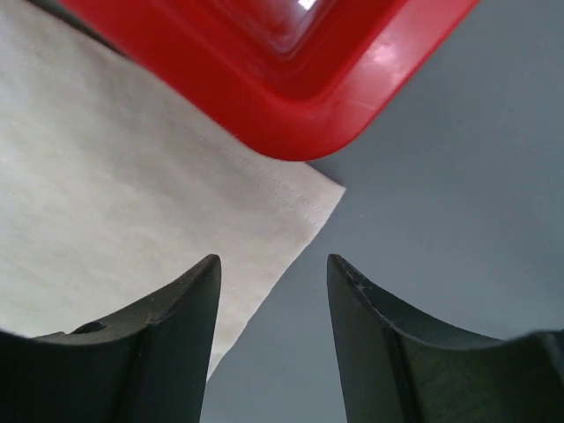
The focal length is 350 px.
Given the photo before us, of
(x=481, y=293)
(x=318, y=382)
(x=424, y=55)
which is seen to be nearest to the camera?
(x=424, y=55)

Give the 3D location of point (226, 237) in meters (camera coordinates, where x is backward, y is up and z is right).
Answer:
(-0.179, -0.012, -0.028)

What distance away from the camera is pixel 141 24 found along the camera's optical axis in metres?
0.07

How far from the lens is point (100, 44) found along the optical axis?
0.459 feet

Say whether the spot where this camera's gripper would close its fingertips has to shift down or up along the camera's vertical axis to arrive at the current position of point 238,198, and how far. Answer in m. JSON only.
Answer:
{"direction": "up", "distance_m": 0.028}

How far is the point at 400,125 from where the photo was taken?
0.521ft

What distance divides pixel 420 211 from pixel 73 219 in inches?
6.95

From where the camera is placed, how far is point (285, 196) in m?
0.17

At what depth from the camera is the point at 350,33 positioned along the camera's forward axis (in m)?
0.09

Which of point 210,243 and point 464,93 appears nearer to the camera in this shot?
point 464,93

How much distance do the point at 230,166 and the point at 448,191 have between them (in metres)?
0.11

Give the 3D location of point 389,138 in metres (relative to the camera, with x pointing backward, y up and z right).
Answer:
(-0.161, 0.035, 0.050)

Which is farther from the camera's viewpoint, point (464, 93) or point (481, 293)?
point (481, 293)

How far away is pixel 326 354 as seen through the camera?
217mm

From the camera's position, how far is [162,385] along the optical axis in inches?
2.87

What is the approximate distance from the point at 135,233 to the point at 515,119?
0.19 meters

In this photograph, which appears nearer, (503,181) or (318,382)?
(503,181)

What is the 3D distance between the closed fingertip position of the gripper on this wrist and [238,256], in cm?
4.0

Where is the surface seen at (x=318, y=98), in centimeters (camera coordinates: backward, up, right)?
(-7.9, 2.6, 0.8)

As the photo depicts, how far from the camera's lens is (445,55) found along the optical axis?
147 millimetres

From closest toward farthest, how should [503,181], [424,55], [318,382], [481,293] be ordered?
[424,55], [503,181], [481,293], [318,382]

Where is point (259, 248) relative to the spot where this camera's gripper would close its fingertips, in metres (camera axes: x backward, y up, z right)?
(-0.033, 0.002, -0.008)

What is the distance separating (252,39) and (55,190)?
0.384ft

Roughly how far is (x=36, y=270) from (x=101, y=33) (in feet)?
0.53

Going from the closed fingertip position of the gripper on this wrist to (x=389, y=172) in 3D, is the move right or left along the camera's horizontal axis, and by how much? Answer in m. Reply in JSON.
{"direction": "right", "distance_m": 0.056}

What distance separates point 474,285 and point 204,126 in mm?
173

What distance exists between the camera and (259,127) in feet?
0.27
